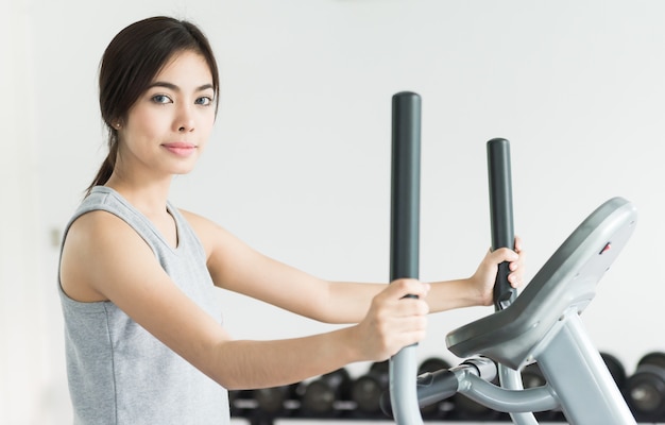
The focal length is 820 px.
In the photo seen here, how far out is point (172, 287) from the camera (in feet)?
4.23

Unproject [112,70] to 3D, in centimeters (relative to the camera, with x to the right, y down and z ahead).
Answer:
(-41, -26, 152)

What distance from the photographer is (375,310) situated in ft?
3.24

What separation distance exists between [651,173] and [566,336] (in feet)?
10.3

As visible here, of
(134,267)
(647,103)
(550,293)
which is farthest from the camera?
(647,103)

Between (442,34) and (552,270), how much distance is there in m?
3.31

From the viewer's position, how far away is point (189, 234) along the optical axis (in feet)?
5.54

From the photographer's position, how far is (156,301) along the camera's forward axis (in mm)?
1270

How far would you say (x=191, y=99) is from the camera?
152 cm

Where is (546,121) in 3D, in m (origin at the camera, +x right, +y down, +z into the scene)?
(1.05, -0.45, 4.02)

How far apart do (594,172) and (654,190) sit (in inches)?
11.4

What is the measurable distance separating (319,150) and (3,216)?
5.48 feet

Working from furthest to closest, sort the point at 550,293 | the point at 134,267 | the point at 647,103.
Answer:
the point at 647,103
the point at 134,267
the point at 550,293

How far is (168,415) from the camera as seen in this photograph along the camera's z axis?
1479 millimetres

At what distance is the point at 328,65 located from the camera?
426 centimetres

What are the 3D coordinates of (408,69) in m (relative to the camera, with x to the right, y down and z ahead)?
(0.39, -0.73, 4.18)

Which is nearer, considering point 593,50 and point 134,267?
point 134,267

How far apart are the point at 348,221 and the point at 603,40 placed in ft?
5.03

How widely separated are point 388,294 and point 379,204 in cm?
323

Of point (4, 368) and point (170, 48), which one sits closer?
point (170, 48)

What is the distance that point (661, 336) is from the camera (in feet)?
12.9

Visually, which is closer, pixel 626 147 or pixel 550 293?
pixel 550 293

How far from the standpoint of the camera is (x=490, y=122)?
4.07 m
